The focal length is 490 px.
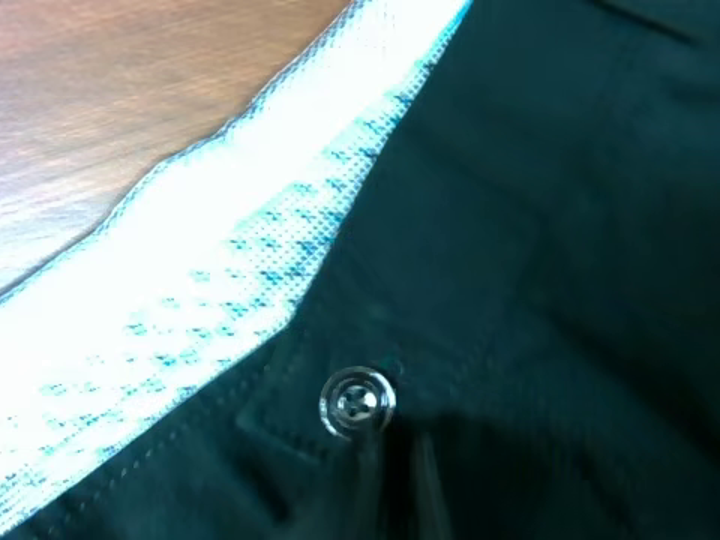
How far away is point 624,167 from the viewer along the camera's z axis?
123 mm

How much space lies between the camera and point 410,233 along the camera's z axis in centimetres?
11.9

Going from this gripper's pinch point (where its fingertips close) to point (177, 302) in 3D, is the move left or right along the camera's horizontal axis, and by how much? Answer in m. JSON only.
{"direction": "left", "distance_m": 0.049}

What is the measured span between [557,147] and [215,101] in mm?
87

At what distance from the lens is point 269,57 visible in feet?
0.394

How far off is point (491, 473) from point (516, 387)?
0.021 meters

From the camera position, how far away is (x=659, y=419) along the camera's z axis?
0.113m

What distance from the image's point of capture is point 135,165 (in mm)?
119

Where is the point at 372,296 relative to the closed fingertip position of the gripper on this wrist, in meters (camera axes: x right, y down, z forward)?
(-0.004, -0.028, 0.022)

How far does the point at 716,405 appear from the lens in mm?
113

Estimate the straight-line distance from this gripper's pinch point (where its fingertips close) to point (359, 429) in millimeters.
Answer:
16

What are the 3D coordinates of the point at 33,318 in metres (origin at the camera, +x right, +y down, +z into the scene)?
(-0.073, 0.011, 0.115)

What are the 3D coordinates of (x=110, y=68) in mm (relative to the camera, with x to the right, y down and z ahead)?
(-60, -48, 122)

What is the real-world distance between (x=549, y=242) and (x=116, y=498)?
118 millimetres

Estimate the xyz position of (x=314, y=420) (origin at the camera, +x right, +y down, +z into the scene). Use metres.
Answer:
(-0.010, 0.034, 0.110)

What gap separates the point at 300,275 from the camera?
0.381ft

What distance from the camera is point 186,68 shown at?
0.121 m

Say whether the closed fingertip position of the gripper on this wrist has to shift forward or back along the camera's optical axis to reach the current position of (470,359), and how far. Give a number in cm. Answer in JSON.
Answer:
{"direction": "forward", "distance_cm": 2.0}

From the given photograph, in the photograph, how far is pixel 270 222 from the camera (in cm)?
11.7

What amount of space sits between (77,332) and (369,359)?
66 millimetres

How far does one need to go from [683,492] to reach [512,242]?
0.073 meters

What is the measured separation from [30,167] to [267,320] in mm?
66
